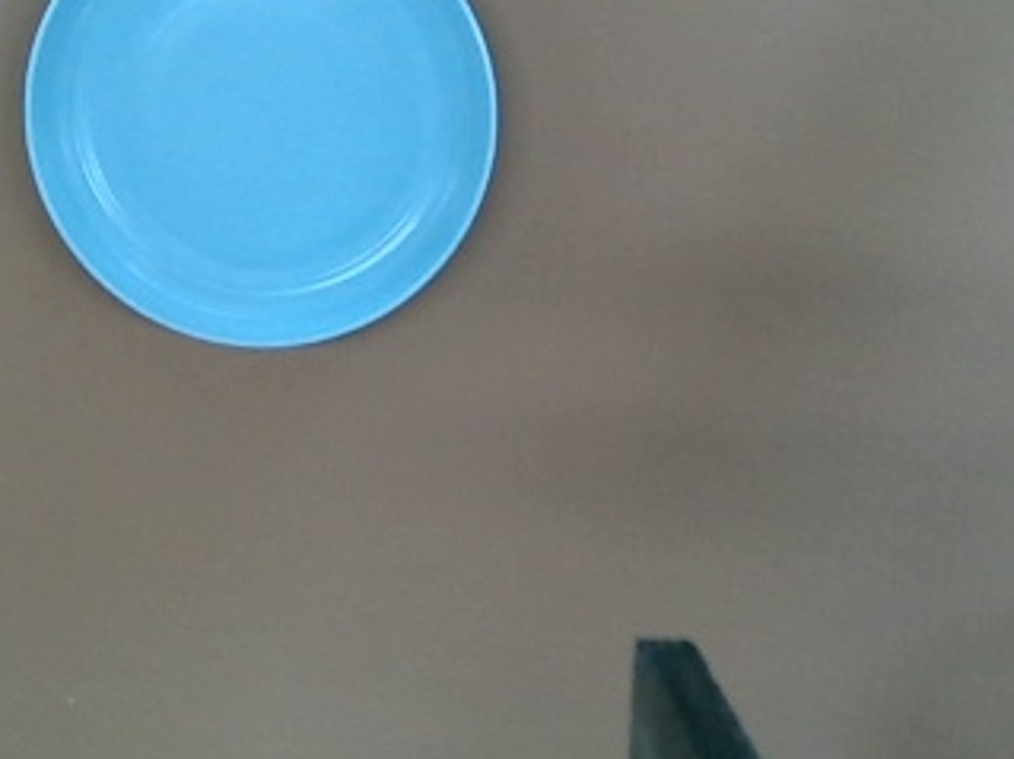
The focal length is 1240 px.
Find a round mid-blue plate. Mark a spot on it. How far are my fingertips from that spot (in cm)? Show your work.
Where the fingertips would meet: pixel (283, 668), depth ≈ 16.4 cm
Round mid-blue plate: pixel (262, 87), depth ≈ 53.5 cm
Forward = object depth − fingertip depth = 53.5 − 16.4 = 37.1 cm
Right of the fingertips ≈ -3.3 cm
Down from the fingertips ≈ -11.8 cm
Total distance = √(forward² + right² + down²) = √(37.1² + (-3.3)² + (-11.8)²) = 39.1 cm
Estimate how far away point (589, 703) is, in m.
0.606
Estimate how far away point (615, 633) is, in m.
0.597
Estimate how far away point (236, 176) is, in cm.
54.3
